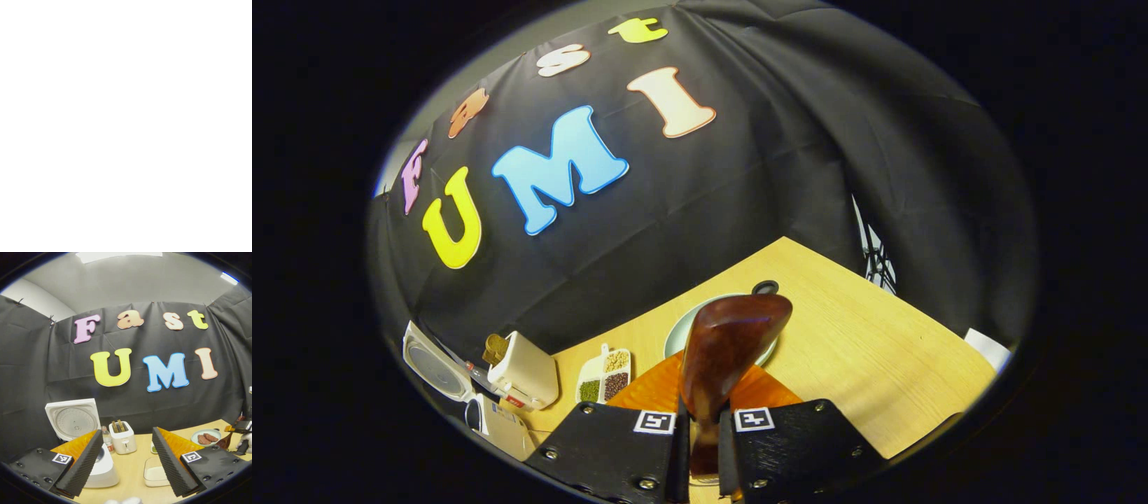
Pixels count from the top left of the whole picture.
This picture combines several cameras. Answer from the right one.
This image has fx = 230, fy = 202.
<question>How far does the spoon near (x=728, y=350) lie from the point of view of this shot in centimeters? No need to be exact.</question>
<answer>That's 6 centimeters.</answer>
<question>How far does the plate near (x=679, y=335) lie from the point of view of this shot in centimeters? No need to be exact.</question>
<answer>That's 39 centimeters.</answer>
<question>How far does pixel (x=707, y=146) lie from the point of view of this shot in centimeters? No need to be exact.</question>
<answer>That's 54 centimeters.</answer>
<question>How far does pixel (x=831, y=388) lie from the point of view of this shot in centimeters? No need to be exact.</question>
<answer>That's 20 centimeters.</answer>
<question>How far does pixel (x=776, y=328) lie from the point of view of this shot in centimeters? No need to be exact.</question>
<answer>That's 6 centimeters.</answer>
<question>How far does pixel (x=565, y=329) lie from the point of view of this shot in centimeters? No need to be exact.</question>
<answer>That's 60 centimeters.</answer>
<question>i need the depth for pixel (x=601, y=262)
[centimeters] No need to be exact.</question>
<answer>Around 57 centimeters.</answer>
